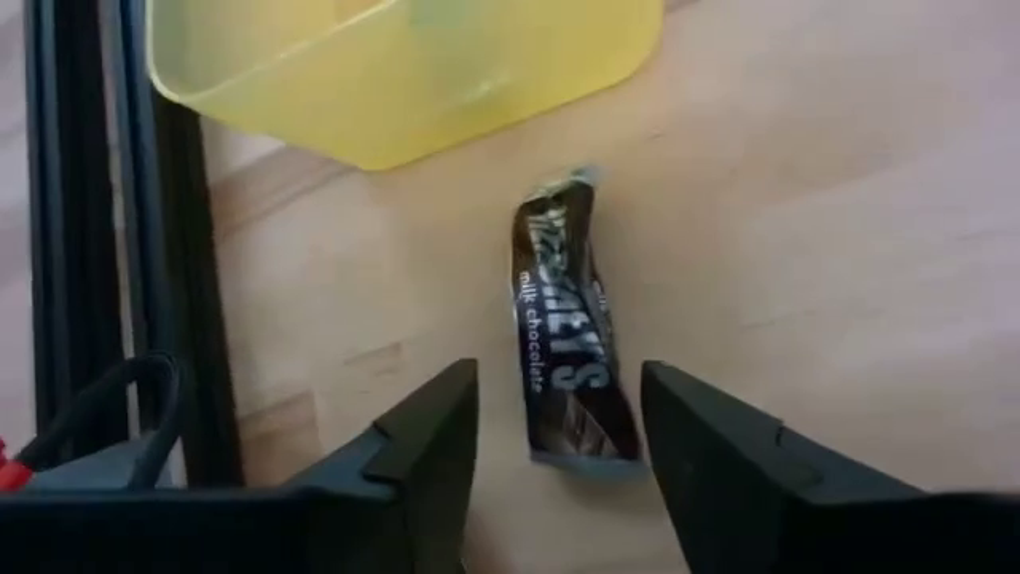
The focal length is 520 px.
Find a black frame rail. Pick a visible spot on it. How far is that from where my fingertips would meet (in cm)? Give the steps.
Where the fingertips would meet: at (562, 381), depth: about 11.0 cm
Black frame rail: at (96, 239), depth: about 19.9 cm
Forward = object depth - fingertip depth = 19.9 - 11.0 = 8.9 cm
Right of the fingertips: about -17.3 cm
Down from the fingertips: about -3.9 cm
Straight-line distance = sqrt(forward^2 + right^2 + down^2) = sqrt(8.9^2 + (-17.3)^2 + (-3.9)^2) = 19.8 cm
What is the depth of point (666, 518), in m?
0.128
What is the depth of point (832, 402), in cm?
11.9
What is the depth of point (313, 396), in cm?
17.0
